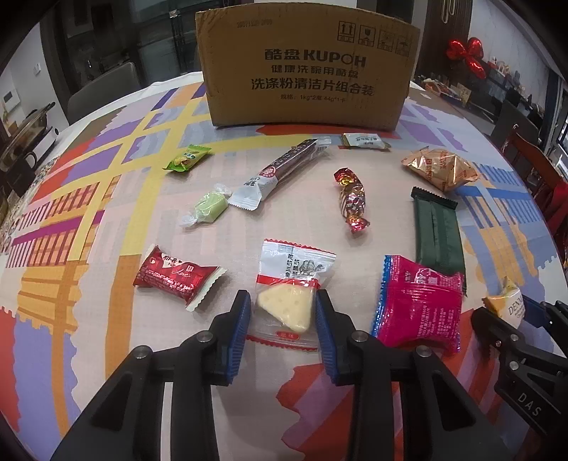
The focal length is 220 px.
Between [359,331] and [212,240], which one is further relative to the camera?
[212,240]

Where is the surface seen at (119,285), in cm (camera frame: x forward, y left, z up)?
(13.2, 12.5, -3.4)

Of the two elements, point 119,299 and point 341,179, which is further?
point 341,179

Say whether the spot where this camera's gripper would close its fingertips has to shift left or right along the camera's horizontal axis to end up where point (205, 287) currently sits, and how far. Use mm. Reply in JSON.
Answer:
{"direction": "left", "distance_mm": 44}

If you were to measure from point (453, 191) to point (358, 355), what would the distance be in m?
0.222

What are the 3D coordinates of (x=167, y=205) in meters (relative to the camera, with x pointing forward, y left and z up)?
(0.172, 0.100, 0.031)

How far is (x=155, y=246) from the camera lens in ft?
0.457

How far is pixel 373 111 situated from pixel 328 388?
0.907ft

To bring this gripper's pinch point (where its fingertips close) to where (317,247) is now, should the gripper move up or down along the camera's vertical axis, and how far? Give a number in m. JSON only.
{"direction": "up", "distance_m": 0.031}

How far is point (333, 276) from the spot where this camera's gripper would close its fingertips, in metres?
0.036

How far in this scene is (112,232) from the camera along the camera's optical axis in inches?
6.24

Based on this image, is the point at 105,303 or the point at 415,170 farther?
the point at 415,170

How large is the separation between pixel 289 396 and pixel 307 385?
0.012 m

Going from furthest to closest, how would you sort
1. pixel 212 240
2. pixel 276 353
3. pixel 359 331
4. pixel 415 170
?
pixel 415 170
pixel 212 240
pixel 276 353
pixel 359 331

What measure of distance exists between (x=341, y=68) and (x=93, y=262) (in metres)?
0.306

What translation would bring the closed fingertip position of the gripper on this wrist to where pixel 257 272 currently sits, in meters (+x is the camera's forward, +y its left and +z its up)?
(0.009, 0.015, 0.015)

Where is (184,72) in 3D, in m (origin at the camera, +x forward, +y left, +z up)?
(1.064, 0.672, 1.176)

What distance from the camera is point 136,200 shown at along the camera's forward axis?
17.8 centimetres

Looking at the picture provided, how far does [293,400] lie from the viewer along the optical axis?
0.319ft

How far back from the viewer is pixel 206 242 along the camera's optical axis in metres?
0.152

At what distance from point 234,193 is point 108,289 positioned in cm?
13.2

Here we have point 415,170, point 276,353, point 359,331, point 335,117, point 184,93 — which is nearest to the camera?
point 359,331

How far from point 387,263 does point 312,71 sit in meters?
0.199

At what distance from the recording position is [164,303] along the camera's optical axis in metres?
0.127

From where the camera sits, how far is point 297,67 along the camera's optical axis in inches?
6.70

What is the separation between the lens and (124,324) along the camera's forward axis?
11.7 cm

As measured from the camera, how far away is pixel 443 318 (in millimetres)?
91
